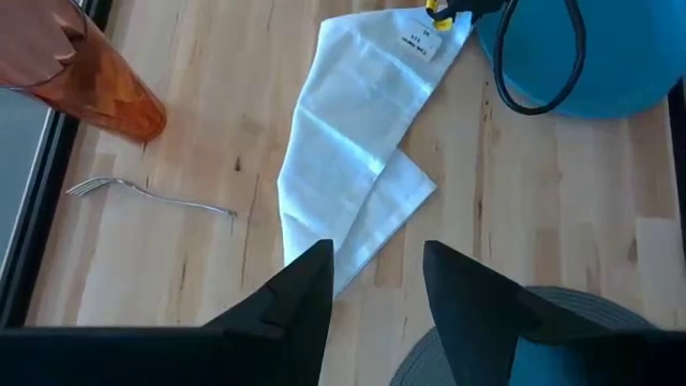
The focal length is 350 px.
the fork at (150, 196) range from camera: 0.407 meters
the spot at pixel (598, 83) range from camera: 0.432 meters
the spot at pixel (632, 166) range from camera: 0.418 meters
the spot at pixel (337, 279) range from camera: 0.389 meters
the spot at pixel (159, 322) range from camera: 0.378 meters
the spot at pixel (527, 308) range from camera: 0.064 meters
